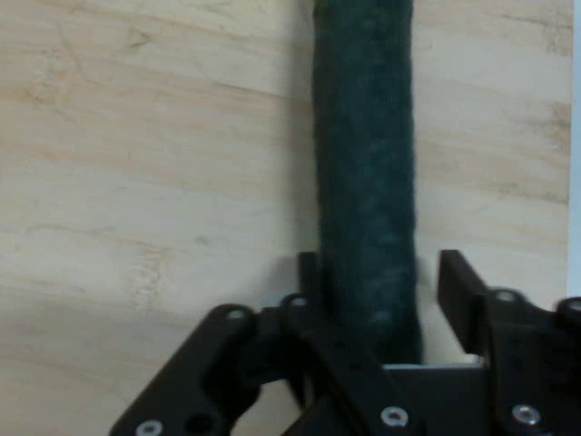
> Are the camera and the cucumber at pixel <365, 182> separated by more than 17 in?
no
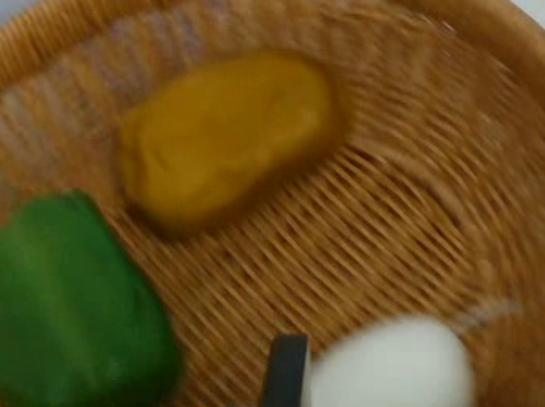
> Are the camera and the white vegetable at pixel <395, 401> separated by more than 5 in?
yes
